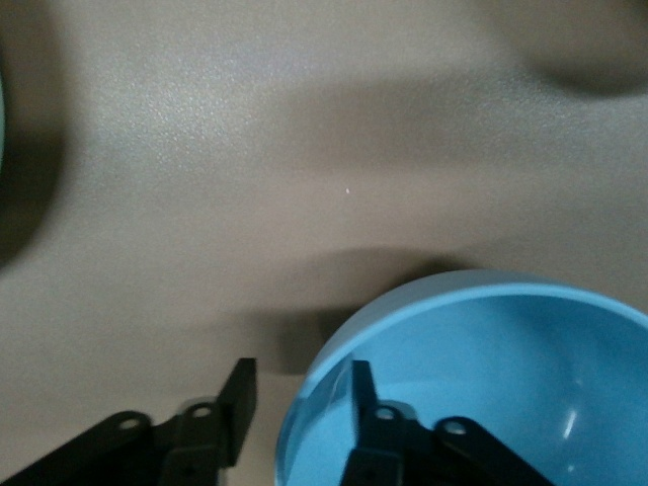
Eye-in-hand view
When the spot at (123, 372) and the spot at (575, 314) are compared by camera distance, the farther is the spot at (123, 372).
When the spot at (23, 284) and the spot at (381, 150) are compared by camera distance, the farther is the spot at (23, 284).
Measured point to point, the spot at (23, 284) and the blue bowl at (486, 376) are 20.4 centimetres apart.
